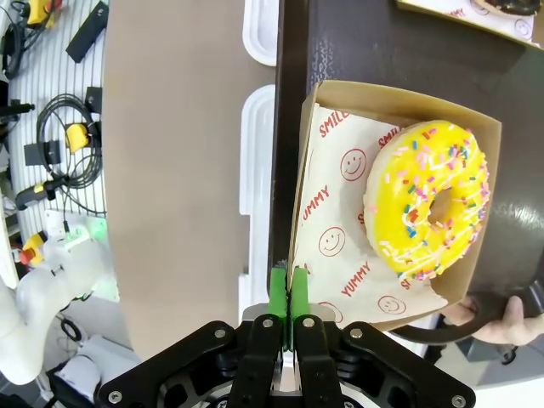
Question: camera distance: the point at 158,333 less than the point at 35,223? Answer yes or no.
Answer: Yes.

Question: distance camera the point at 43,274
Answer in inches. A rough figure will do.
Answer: 20 inches.

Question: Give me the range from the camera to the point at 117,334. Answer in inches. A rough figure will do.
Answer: 70 inches.

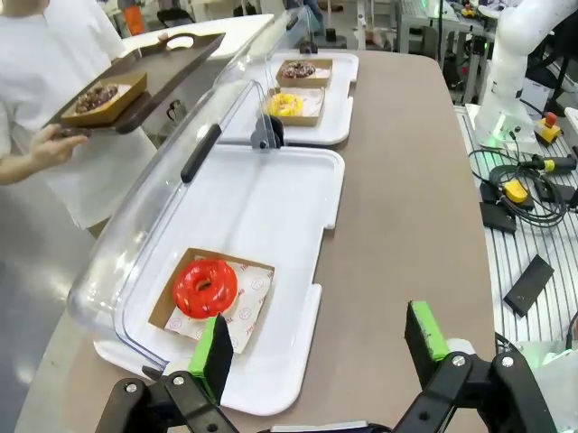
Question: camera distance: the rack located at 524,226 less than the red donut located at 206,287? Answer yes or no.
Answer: No.

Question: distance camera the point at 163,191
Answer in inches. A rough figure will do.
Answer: 13 inches.

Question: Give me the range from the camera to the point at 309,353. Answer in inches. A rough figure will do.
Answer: 15 inches.

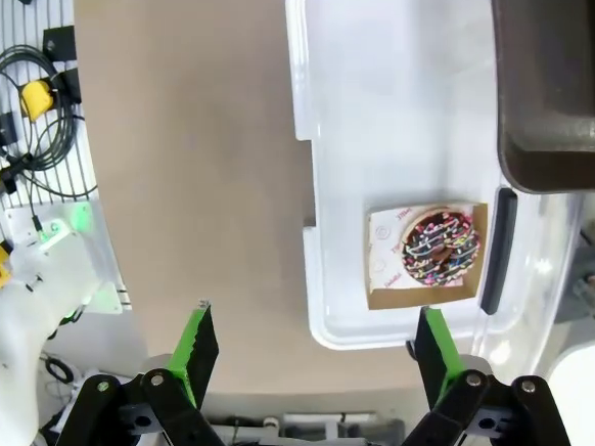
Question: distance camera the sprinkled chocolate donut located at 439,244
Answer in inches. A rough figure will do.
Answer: 15 inches.

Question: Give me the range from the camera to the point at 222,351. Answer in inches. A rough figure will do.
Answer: 20 inches.

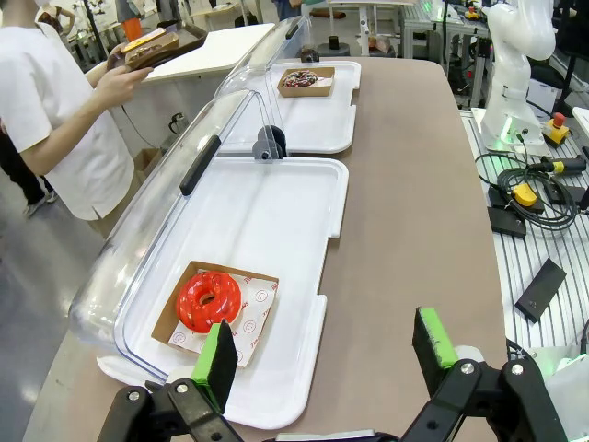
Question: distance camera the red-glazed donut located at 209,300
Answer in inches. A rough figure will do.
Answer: 17 inches.

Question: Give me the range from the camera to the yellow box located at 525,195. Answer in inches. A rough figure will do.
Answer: 26 inches.

